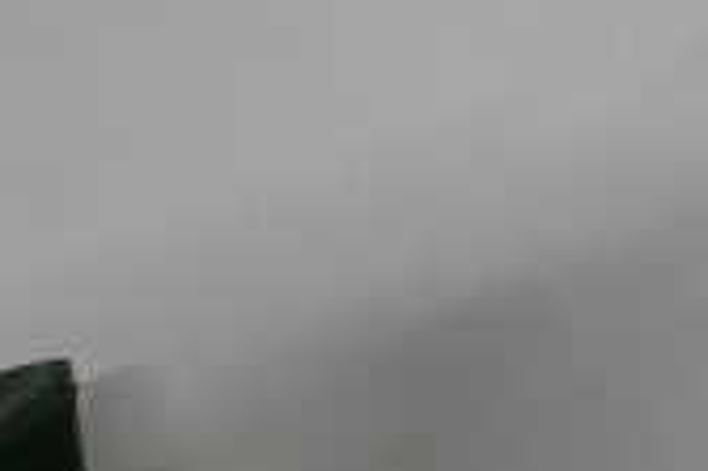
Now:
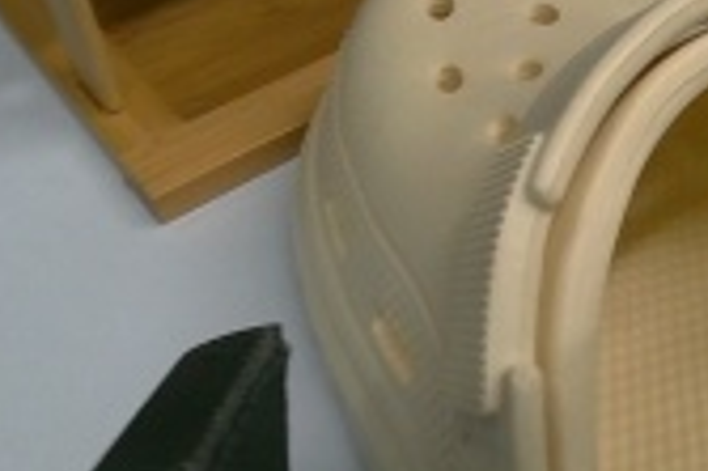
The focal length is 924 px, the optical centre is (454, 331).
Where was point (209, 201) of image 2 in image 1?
out of view
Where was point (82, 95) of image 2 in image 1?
out of view
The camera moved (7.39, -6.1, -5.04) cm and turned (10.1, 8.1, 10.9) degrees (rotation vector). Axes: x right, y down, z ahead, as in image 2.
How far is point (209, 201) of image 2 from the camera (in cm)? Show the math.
Match in image 1: out of view, so can't triangulate
Depth by eye ≈ 23.9 cm
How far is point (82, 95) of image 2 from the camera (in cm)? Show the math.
Match in image 1: out of view, so can't triangulate
Depth by eye ≈ 25.0 cm
